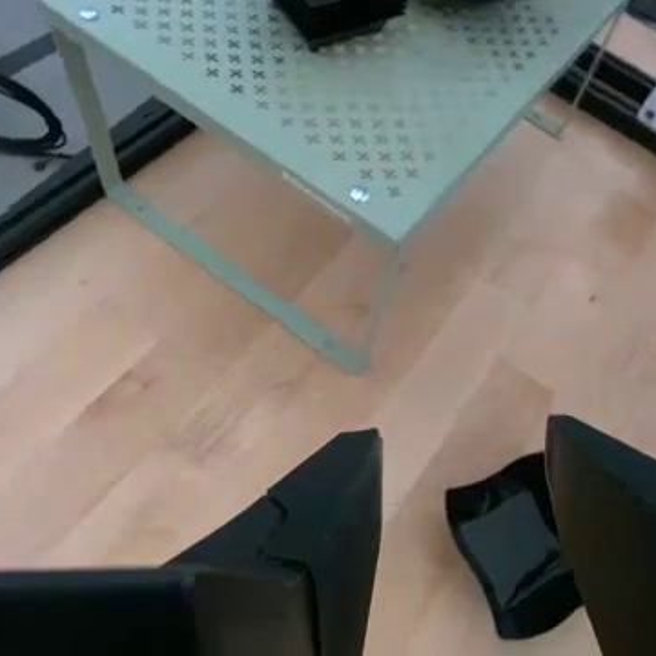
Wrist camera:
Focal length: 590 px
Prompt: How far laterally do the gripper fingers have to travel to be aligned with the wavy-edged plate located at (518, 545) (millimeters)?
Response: Right by 58 millimeters.

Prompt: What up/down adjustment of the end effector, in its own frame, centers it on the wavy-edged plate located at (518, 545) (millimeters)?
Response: Down by 183 millimeters.

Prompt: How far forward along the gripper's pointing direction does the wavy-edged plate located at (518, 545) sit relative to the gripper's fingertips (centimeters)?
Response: 19.1 centimeters.

